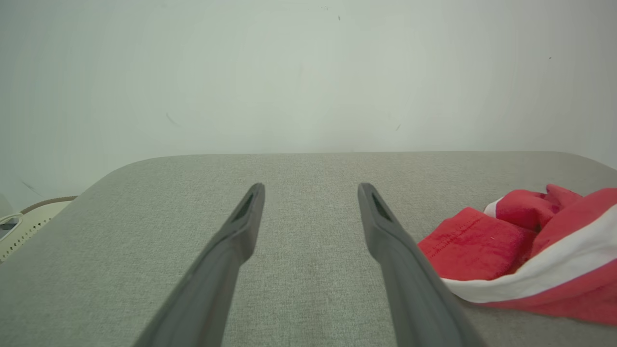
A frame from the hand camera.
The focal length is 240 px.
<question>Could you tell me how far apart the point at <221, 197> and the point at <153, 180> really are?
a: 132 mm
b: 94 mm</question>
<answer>a</answer>
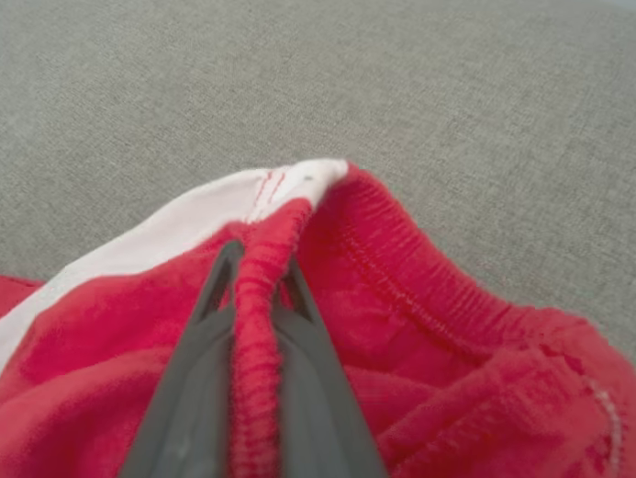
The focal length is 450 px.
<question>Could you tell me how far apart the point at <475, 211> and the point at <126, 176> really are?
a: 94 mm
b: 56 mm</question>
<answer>a</answer>
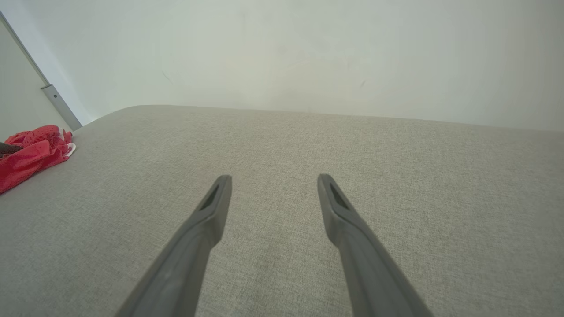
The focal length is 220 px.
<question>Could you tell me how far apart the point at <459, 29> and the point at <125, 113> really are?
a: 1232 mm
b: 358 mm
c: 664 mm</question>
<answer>c</answer>
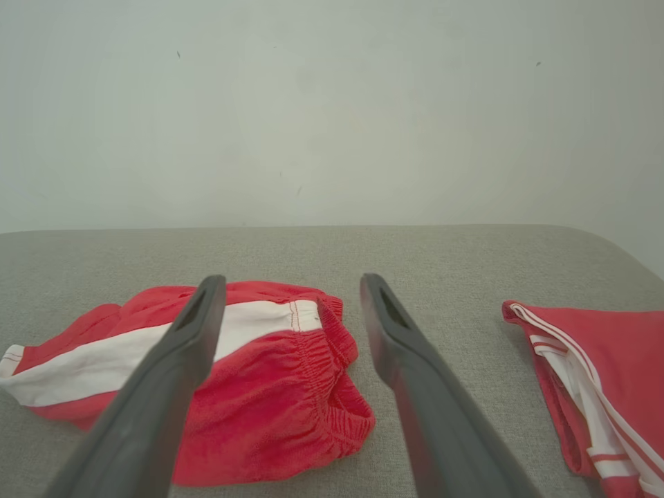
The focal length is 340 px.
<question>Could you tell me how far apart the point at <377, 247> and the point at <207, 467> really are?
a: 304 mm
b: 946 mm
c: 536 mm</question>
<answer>a</answer>
